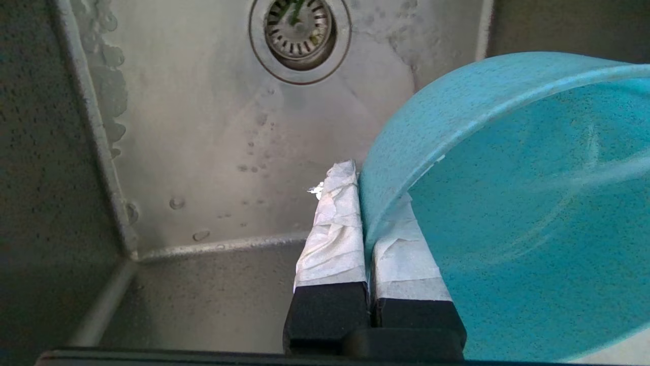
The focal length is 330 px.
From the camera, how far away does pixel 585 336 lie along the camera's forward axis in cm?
15.3

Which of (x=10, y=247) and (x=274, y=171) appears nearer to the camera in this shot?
(x=10, y=247)

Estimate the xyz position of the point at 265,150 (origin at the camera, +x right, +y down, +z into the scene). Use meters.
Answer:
(-0.075, -0.047, 0.408)

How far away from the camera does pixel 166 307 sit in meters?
0.356

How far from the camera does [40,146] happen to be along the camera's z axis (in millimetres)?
283

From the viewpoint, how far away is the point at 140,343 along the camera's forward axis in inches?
12.51

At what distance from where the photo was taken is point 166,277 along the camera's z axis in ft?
1.287

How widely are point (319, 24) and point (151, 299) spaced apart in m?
0.361

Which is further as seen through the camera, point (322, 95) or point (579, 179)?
point (322, 95)

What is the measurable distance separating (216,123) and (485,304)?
330 millimetres

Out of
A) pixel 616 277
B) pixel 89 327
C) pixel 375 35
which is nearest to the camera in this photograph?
pixel 616 277

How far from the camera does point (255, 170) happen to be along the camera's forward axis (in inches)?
16.23

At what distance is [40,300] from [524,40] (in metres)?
0.526

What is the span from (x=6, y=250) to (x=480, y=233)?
324 millimetres

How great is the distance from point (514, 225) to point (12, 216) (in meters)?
0.347

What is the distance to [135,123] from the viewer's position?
1.202 feet

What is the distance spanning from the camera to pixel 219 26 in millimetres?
354

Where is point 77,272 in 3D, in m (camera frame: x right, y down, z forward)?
(-0.237, 0.080, 0.311)

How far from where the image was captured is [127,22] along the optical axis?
33.3cm

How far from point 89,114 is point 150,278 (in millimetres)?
196

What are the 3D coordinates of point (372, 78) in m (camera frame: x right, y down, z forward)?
(0.058, -0.137, 0.412)

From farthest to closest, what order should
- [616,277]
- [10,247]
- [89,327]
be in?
1. [89,327]
2. [10,247]
3. [616,277]

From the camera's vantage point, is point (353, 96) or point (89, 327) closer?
point (89, 327)
